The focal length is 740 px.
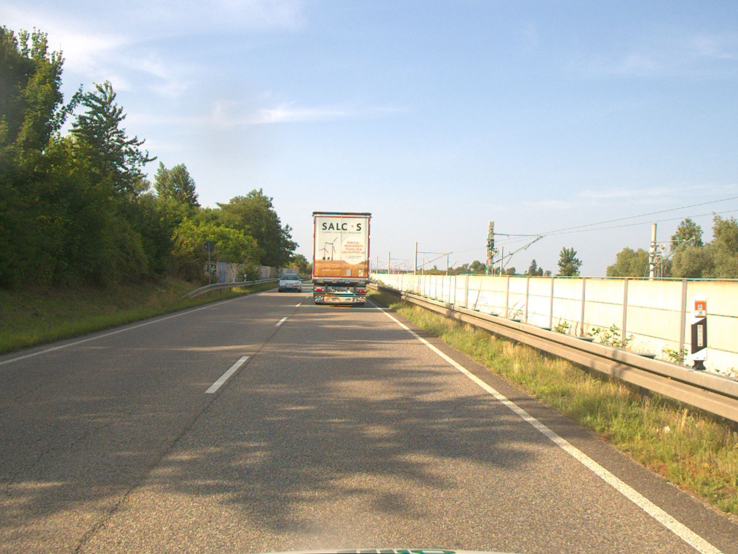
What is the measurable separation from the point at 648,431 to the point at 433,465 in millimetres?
2431

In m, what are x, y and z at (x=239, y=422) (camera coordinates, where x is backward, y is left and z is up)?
(-7.75, 1.35, -1.44)

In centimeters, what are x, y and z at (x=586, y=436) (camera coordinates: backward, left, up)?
(-732, -212, -148)

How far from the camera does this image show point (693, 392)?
673 centimetres

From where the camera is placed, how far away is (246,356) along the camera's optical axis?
13549mm

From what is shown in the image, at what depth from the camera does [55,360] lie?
12.5 m

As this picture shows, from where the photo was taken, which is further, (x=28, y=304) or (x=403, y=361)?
(x=28, y=304)

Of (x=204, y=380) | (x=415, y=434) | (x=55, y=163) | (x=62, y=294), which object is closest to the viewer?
(x=415, y=434)

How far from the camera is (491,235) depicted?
57.5 meters

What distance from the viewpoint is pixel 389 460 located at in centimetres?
623

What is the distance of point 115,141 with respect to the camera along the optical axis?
38941 mm

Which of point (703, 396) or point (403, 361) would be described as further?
point (403, 361)

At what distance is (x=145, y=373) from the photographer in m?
11.0

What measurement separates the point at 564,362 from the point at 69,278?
22478 millimetres

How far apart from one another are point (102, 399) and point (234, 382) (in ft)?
6.41

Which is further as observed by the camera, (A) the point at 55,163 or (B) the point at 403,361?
(A) the point at 55,163

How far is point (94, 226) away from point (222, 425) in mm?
23251

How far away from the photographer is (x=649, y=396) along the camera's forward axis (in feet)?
27.4

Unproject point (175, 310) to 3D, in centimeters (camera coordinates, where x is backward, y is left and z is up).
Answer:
(-2690, 704, -118)

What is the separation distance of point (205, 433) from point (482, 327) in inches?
403

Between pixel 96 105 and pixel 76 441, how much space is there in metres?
35.8

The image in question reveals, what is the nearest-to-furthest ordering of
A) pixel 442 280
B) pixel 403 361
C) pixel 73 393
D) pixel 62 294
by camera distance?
1. pixel 73 393
2. pixel 403 361
3. pixel 62 294
4. pixel 442 280

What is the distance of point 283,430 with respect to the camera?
24.2ft
